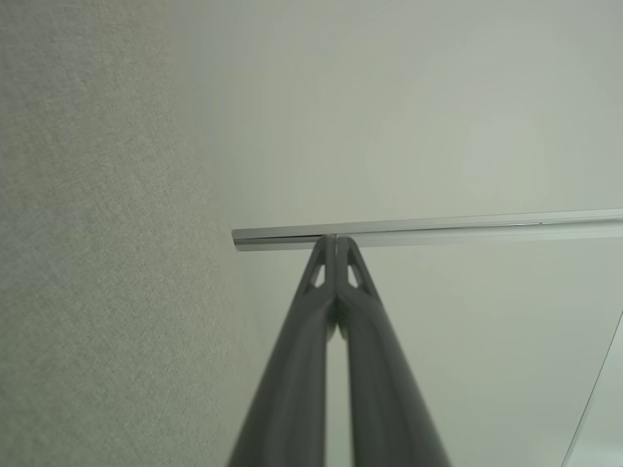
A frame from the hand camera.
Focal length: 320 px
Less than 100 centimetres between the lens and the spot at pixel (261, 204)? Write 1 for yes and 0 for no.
1
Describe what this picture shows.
Two gripper fingers point toward a plain pale surface crossed by a long silvery strip, with a speckled greyish surface filling the left side.
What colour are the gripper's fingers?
Dark grey
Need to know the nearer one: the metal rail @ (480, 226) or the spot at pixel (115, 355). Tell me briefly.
Looks like the spot at pixel (115, 355).
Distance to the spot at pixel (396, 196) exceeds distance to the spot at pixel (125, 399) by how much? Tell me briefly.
That's about 48.3 centimetres.
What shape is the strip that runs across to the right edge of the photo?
Long, thin and straight
